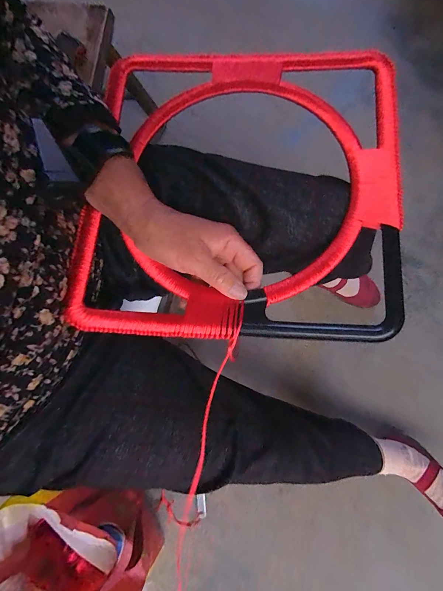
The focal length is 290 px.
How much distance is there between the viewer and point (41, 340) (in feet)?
0.921

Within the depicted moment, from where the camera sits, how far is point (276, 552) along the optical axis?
70.3cm

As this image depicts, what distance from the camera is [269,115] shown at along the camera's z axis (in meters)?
0.540

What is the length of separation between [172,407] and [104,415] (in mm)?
75

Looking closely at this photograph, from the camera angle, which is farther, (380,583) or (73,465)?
(380,583)

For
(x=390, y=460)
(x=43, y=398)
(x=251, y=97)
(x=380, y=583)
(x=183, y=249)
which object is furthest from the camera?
(x=380, y=583)

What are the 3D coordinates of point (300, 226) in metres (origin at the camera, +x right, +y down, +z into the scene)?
(0.084, -0.071, 0.286)

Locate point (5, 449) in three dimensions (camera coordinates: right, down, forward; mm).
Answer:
(-210, 151, 325)

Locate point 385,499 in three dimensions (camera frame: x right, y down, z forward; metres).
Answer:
(0.404, 0.492, 0.681)

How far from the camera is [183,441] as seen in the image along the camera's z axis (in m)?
0.374

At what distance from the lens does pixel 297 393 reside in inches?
30.72

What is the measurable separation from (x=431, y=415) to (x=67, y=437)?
801 mm

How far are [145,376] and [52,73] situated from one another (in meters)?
0.327

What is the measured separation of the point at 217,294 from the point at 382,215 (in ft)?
0.594

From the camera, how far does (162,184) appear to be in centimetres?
31.6

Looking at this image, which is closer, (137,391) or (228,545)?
(137,391)

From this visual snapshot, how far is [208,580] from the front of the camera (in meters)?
0.701

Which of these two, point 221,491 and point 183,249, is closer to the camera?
point 183,249

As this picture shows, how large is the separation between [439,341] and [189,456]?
2.409 feet

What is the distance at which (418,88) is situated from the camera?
37.54 inches

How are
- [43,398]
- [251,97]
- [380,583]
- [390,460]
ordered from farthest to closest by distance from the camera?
[380,583] → [390,460] → [251,97] → [43,398]

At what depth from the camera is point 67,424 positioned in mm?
343

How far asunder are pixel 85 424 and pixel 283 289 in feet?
0.873
